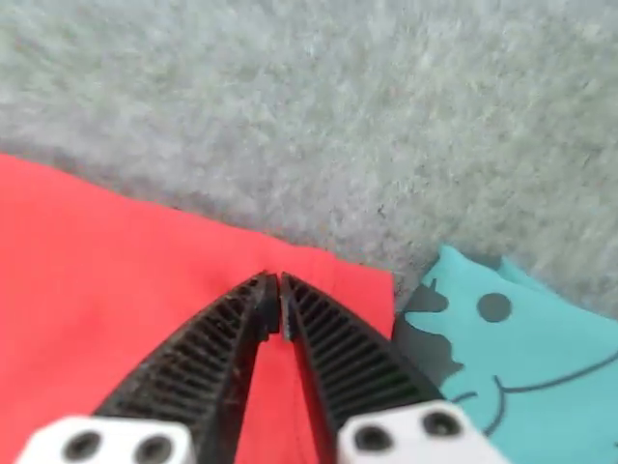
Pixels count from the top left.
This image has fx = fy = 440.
### How far does the surface at (158, 399) sit from the surface at (433, 39), in cm? No need to be exact. Answer in JSON.
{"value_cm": 13}

### Camera-wise, the surface at (158, 399) or the surface at (411, 158), which is closer? Answer in JSON.
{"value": "surface at (158, 399)"}

### Let me know the depth of the surface at (363, 16). Report lengths in cm. No need to be exact. Answer in JSON.
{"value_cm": 13}

### What's the distance to the surface at (122, 176) from the camera position, in cm? No need to be exact. Answer in JSON.
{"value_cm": 13}

### Let me know the depth of the surface at (433, 39). Report lengths in cm. No need to be exact. Answer in JSON.
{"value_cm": 14}

### What's the camera depth reading for the surface at (295, 233), in cm? No need to be exact. Answer in JSON.
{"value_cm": 14}

### Compute the depth of the surface at (219, 171) in camera coordinates. Report lengths in cm. No need to be exact. Answer in JSON.
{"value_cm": 14}

